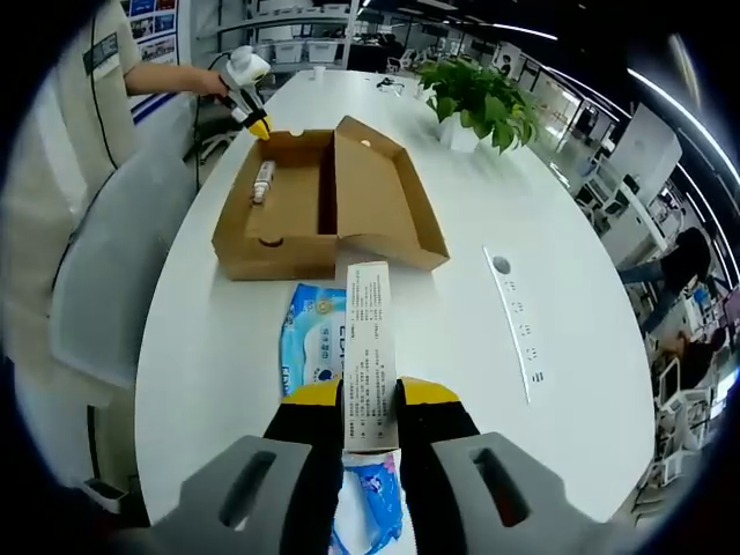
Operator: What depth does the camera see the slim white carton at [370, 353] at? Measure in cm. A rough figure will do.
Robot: 12
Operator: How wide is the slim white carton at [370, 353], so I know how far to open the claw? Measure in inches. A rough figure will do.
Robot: 1
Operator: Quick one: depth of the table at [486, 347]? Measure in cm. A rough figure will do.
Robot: 31
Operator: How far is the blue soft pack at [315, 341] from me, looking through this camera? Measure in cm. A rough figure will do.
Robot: 25
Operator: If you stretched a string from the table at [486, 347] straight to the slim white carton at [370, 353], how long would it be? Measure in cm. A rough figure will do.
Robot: 26
